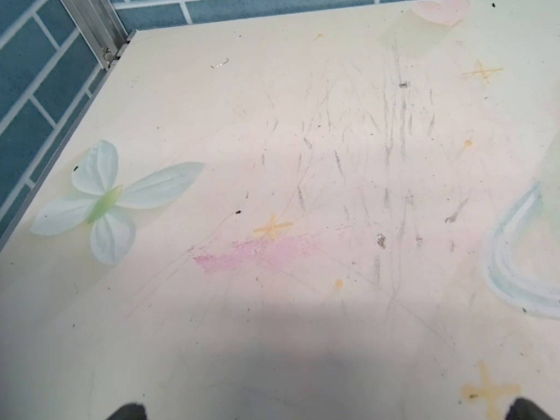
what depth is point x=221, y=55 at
Depth: 0.355 m.
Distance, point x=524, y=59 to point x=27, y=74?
Roughly 0.441 m in a straight line.
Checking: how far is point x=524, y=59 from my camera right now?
Point x=524, y=59 sits about 0.256 m away.
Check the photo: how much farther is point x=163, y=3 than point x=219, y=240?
Something like 0.192 m.
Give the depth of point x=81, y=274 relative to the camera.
Approximately 0.243 m.
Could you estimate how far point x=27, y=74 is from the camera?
That's 0.375 m.
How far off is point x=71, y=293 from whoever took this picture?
Maybe 0.236 m.
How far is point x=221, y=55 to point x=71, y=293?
My estimate is 0.228 m.
